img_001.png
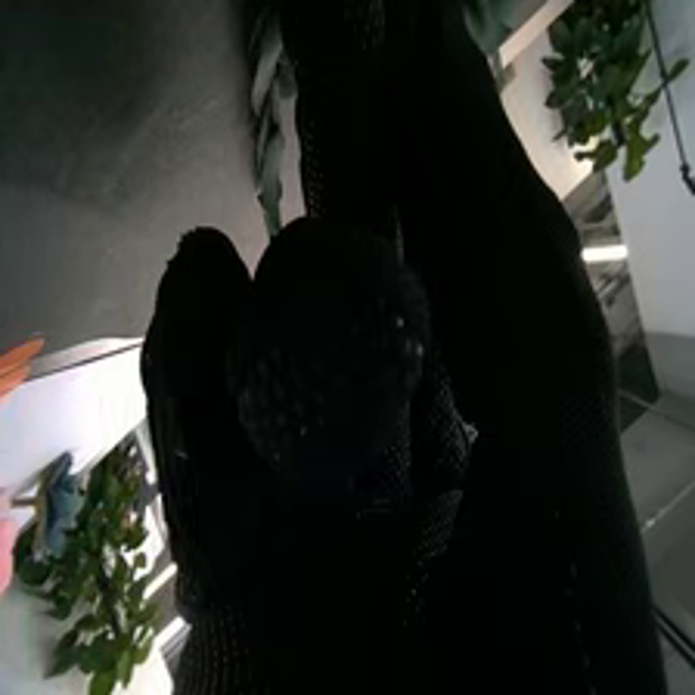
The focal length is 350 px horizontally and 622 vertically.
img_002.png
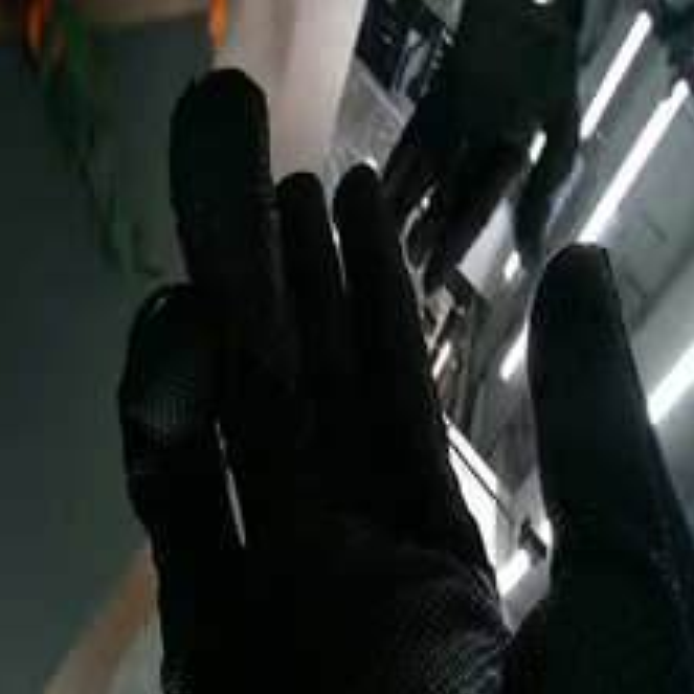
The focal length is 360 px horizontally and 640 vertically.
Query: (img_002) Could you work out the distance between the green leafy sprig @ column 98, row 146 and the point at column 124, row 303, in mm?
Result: 57 millimeters
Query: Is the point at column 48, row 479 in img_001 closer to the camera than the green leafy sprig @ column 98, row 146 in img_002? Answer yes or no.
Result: No
